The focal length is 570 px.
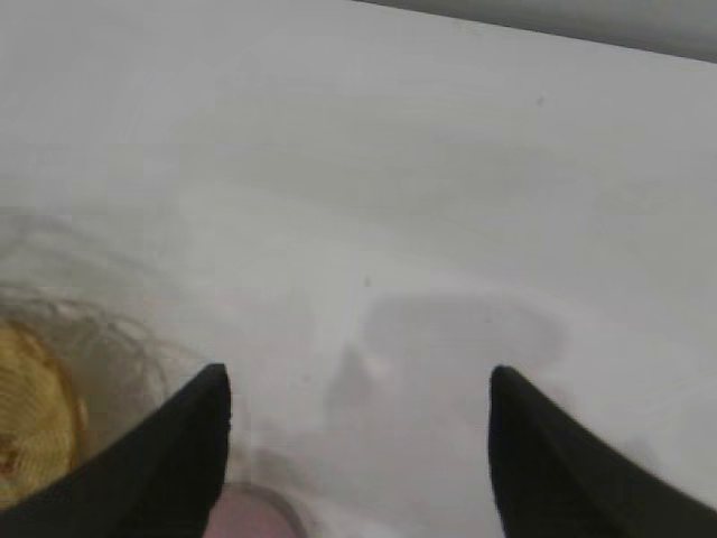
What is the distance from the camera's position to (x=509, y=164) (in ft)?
0.948

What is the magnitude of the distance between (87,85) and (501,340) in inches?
11.00

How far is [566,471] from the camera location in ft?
0.273

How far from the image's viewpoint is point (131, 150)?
1.071 feet

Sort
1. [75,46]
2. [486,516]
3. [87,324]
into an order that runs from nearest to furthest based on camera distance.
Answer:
[486,516] → [87,324] → [75,46]

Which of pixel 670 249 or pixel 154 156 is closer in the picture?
pixel 670 249

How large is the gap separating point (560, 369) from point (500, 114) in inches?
5.15

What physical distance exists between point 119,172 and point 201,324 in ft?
0.341

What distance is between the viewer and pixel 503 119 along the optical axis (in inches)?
11.68

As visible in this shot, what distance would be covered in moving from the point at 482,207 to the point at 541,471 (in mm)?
204

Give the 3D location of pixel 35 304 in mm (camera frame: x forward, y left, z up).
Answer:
(304, 171, -25)

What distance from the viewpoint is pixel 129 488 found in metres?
0.076

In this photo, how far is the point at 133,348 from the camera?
28.8cm

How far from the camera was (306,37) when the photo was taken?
33.6 cm

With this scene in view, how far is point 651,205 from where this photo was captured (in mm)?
273

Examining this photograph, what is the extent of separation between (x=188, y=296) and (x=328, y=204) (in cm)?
8.6

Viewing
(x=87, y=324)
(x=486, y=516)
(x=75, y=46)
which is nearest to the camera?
(x=486, y=516)

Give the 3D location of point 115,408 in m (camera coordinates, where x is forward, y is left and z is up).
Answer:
(0.282, 0.120, -0.074)

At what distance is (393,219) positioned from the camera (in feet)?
0.952

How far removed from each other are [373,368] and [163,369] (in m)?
0.104

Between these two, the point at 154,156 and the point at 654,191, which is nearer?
the point at 654,191

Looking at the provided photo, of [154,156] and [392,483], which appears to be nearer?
[392,483]

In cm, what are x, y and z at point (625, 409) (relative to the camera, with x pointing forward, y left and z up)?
(25.1, -11.4, -6.6)
